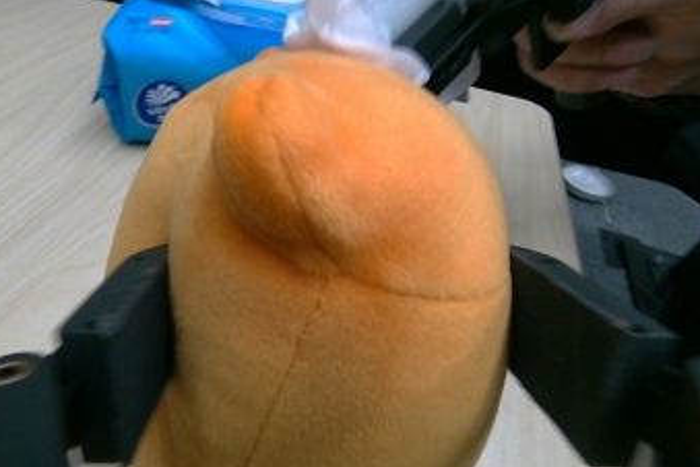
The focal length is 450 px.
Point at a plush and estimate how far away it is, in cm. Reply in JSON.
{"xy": [316, 195], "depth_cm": 6.2}
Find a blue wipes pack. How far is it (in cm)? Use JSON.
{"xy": [176, 38], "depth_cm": 25.8}
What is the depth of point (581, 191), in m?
1.41
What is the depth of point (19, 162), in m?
0.27
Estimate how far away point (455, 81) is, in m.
0.14
